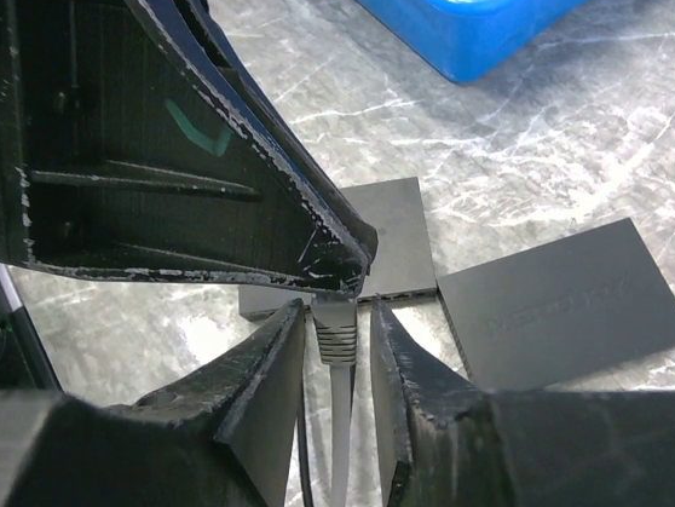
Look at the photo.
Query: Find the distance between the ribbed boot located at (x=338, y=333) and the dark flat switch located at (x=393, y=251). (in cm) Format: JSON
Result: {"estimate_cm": 24.8}
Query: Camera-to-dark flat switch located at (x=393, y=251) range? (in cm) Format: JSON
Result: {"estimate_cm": 38.2}
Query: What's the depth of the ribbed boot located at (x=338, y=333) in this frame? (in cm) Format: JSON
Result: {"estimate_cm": 13.9}
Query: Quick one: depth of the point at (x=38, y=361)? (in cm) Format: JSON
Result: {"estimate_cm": 42.0}
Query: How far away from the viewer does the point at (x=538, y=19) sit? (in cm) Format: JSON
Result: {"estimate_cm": 41.9}
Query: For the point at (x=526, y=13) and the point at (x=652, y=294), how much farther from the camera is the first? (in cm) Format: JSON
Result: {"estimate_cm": 5.2}
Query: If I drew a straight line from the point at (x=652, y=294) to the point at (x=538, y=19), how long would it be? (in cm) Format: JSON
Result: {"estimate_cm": 25.8}
